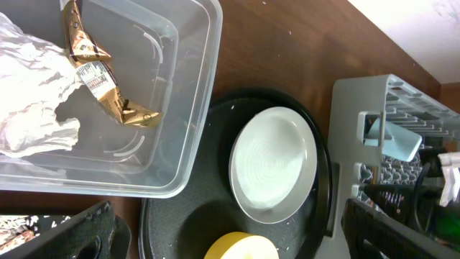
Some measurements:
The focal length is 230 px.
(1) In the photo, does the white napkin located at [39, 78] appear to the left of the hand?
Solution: yes
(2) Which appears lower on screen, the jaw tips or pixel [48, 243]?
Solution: pixel [48, 243]
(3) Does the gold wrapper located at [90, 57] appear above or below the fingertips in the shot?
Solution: above
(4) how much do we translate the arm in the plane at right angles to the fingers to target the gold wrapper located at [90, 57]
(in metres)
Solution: 0.131 m to the left, 0.038 m up
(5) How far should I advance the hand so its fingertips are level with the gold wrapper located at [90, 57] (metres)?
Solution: around 0.153 m
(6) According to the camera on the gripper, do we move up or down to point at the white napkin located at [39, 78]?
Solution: up
